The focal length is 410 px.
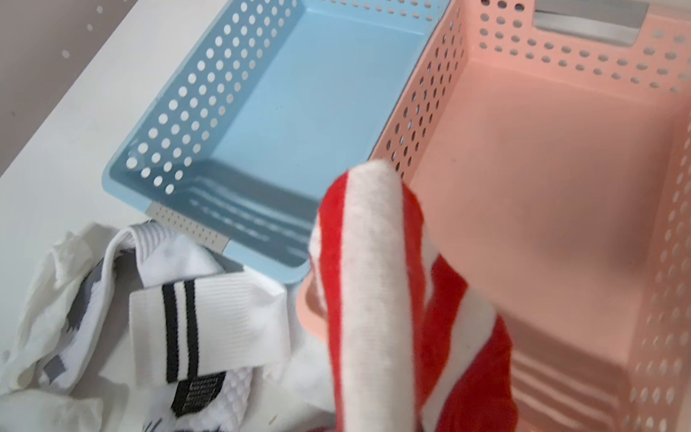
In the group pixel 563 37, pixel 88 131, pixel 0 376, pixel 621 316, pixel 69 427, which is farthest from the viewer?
pixel 88 131

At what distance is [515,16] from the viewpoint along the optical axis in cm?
32.6

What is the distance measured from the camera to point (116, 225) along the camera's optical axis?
43.8cm

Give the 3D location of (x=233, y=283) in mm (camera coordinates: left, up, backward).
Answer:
(90, -50, -353)

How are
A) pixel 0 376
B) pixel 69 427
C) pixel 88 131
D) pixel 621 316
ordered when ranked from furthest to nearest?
pixel 88 131
pixel 0 376
pixel 69 427
pixel 621 316

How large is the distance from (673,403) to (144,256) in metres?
0.369

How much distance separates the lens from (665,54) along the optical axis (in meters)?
0.284

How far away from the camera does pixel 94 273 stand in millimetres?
412

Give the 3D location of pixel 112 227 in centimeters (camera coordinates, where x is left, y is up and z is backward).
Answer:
(23.4, -0.8, -43.9)

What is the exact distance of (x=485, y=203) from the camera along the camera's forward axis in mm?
336

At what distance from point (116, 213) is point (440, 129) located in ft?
1.112

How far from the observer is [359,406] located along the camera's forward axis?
7.0 centimetres

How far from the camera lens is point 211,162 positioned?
43.2 cm

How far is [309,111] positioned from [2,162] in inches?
17.29

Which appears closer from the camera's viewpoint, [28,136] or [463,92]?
[463,92]

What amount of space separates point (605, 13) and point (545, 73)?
7.6cm

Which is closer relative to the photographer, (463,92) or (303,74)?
(463,92)

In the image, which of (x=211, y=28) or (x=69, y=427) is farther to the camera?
(x=211, y=28)

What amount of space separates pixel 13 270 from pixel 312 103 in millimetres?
342

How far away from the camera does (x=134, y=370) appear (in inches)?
13.59

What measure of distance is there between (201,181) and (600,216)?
36.4 cm

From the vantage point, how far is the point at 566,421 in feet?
0.888

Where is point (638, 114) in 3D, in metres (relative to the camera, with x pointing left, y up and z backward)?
(-0.252, 0.081, -0.327)
